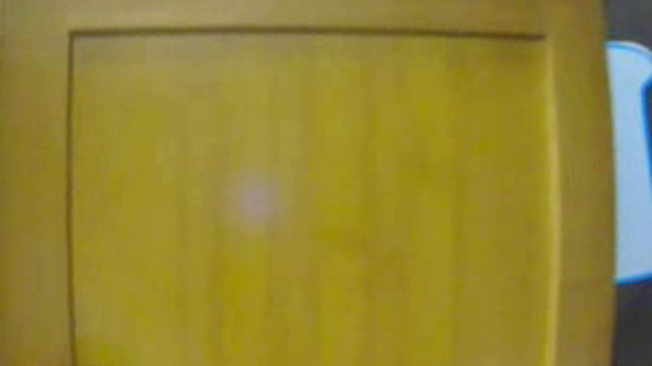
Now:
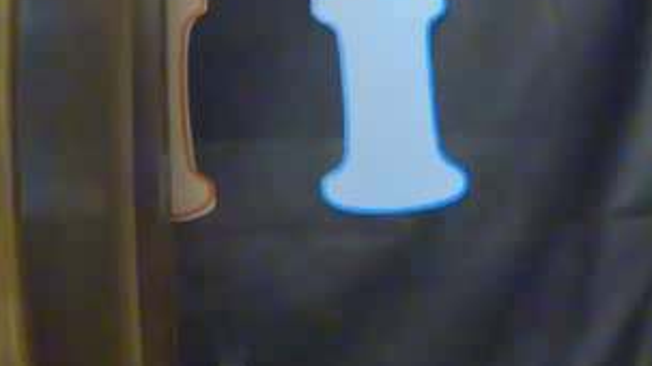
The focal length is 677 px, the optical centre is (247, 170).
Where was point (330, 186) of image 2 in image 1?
hidden
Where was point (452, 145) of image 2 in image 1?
out of view
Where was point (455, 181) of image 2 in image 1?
out of view
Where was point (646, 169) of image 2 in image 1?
out of view
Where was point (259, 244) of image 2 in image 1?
hidden
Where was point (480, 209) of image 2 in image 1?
out of view
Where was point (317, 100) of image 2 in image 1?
hidden
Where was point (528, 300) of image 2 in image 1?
out of view
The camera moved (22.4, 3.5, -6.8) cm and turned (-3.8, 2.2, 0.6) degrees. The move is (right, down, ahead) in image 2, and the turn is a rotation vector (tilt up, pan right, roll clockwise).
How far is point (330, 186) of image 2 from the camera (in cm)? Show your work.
Same point in image 1: hidden, so can't triangulate
Depth by eye: about 78.1 cm
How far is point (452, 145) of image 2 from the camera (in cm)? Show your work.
Same point in image 1: out of view, so can't triangulate
Depth by eye: about 79.8 cm
